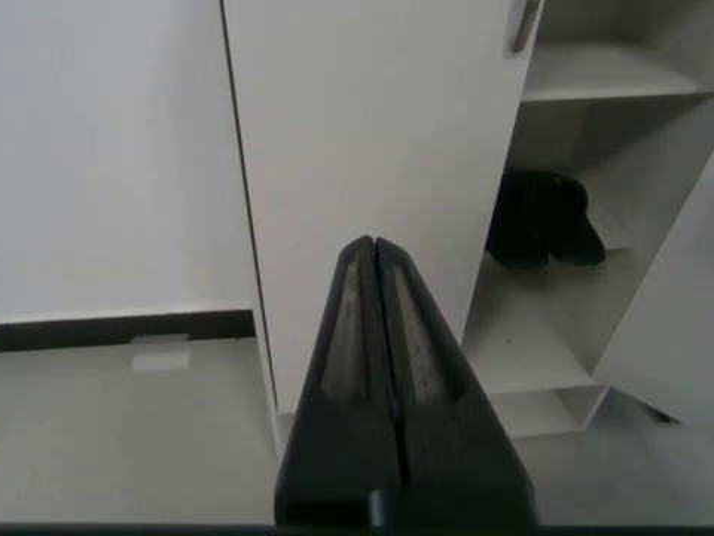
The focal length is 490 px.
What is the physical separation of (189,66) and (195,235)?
0.285 m

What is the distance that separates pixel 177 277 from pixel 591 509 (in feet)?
2.601

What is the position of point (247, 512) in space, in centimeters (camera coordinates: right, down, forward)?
(-16.7, 37.2, 71.9)

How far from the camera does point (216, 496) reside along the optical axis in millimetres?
737

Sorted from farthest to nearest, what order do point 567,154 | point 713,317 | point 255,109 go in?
point 567,154
point 713,317
point 255,109

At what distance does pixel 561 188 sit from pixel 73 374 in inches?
35.83

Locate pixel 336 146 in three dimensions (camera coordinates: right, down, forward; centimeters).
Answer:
(-2.0, -11.8, 47.1)

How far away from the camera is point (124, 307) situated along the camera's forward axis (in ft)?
2.960

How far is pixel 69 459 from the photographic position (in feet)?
2.511

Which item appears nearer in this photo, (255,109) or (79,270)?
(255,109)

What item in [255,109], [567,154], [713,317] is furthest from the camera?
[567,154]

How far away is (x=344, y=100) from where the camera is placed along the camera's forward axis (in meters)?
0.444

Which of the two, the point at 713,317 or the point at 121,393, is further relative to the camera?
the point at 121,393

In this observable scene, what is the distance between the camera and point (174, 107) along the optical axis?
2.279ft

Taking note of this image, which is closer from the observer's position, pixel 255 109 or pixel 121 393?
pixel 255 109

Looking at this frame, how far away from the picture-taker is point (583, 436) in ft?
2.795

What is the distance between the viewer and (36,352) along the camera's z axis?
0.914 m

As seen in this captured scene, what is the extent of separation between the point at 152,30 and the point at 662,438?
1041 millimetres

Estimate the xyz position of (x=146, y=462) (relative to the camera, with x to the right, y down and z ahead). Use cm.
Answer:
(-34.7, 32.0, 77.1)

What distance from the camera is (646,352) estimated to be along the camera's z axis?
0.699m

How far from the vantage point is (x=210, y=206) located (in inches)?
31.54

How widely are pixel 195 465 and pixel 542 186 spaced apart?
2.277ft

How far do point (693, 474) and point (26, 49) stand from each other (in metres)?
1.199
